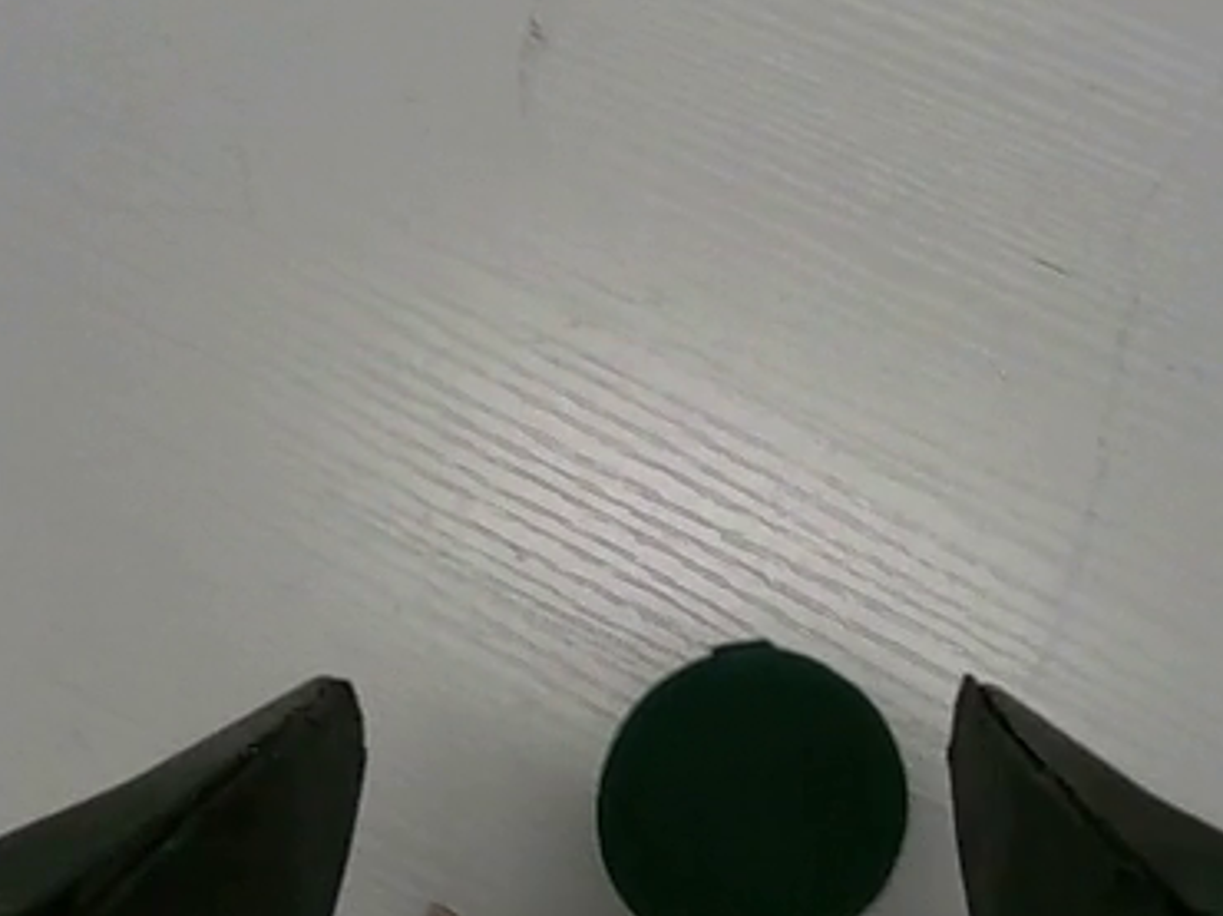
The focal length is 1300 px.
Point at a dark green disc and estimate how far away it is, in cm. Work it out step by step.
Position in the image: (755, 772)
Edges: (643, 698), (858, 913)
Apparent span = √((858 − 643)² + (913 − 698)²) = 304 px
Physical span ≈ 5.2 cm
Distance = focal length × physical span ÷ apparent span = 1300 × 5.2 ÷ 304 = 22.2 cm
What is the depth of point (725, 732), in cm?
22.5
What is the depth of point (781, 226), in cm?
23.6
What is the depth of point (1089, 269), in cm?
23.2
